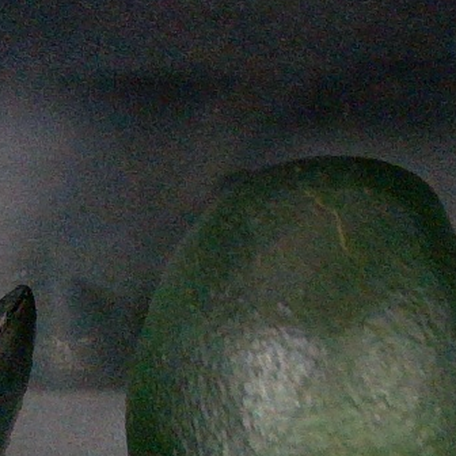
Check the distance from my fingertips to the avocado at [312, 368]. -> 4 cm
